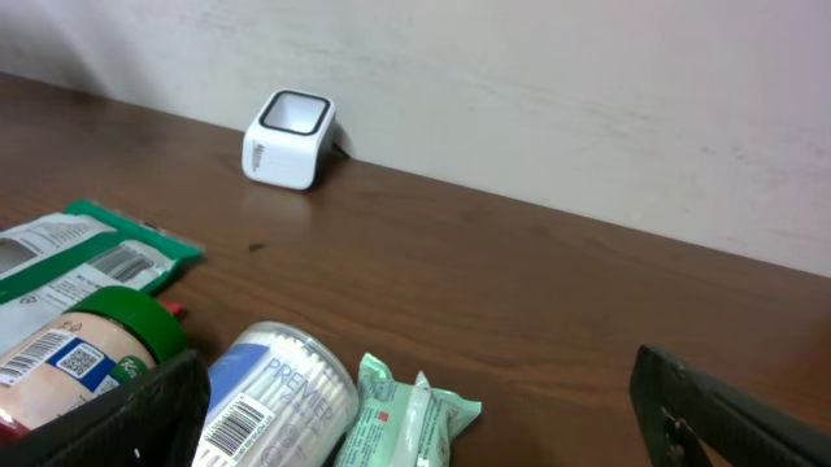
To make the centring error on the cotton-swab tub located at (283, 395) worse, should the camera be rotated left or right?
=> right
If this photo were converted to a disparity image with closer points shown lighter, which would be darker, the white cube scanner or the mint wipes pack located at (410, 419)?
=> the white cube scanner
If the gripper ignored the item closer to the image's top edge, which of the white cube scanner or the mint wipes pack would it pick?
=> the mint wipes pack
